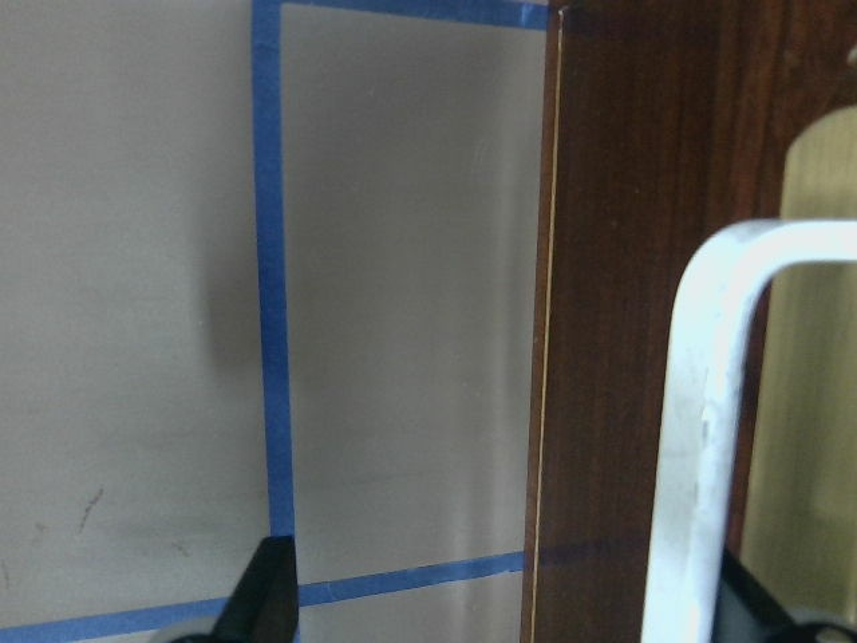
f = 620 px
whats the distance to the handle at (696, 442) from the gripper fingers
6.1 centimeters

